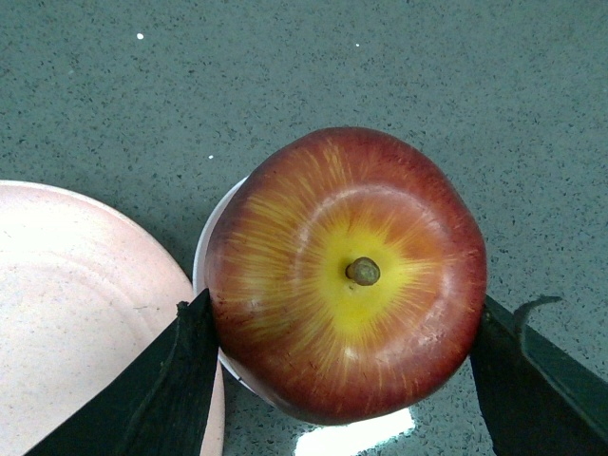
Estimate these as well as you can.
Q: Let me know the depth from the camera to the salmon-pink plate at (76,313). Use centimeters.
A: About 19.1 centimetres.
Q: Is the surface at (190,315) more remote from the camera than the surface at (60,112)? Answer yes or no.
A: No.
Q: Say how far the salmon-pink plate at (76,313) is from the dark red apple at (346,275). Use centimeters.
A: About 16.6 centimetres.
